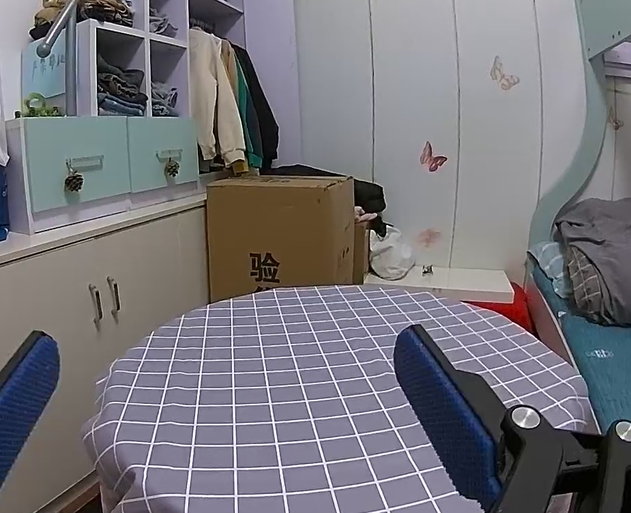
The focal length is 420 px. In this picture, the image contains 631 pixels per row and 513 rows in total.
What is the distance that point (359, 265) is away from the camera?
1.645m

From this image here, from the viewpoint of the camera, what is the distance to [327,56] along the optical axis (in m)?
1.753

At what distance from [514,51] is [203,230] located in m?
1.489

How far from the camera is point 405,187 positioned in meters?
1.825

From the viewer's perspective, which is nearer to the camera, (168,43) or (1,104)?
(1,104)

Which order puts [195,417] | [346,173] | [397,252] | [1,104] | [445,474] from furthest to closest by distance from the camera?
1. [346,173]
2. [397,252]
3. [1,104]
4. [195,417]
5. [445,474]

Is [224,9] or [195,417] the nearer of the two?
[195,417]

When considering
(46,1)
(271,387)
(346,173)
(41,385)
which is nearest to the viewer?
(41,385)

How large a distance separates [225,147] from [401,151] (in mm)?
781

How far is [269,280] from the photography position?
1351 millimetres

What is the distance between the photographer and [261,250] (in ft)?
4.378

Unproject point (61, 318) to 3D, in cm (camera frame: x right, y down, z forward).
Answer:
(-57.4, 15.8, 83.6)

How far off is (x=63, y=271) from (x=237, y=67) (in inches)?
42.67

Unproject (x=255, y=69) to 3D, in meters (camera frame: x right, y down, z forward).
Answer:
(-0.253, -0.854, 1.785)

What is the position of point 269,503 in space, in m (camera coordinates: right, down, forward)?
(-0.025, 0.189, 0.281)

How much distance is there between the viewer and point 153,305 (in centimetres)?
117.1

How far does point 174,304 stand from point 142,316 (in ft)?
0.511

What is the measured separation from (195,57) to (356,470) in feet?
4.840

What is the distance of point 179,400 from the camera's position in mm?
404

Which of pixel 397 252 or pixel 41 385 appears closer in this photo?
pixel 41 385

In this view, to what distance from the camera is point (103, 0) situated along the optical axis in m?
0.944

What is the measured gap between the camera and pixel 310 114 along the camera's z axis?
1847mm

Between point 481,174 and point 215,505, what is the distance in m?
1.727
